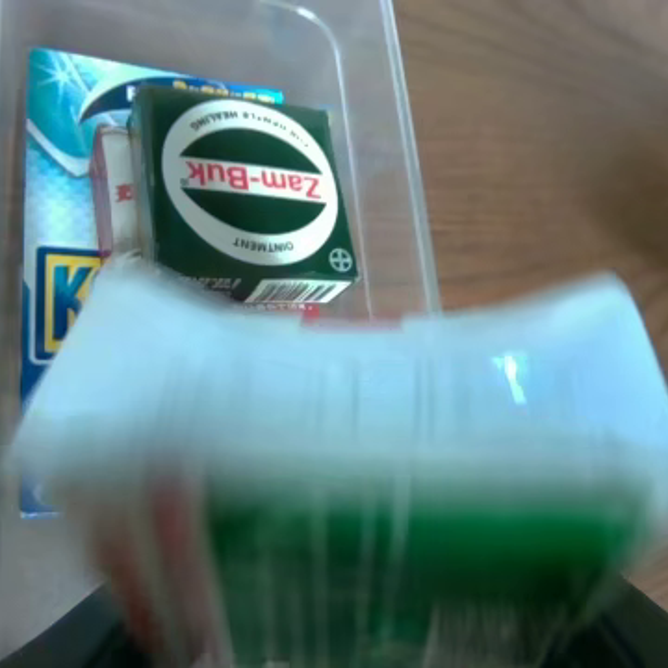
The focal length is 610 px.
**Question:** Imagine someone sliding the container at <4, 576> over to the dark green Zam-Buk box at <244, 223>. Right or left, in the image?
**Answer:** right

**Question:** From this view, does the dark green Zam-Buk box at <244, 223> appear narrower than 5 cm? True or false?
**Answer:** false

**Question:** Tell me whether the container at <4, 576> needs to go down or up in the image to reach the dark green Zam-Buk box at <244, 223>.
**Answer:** up

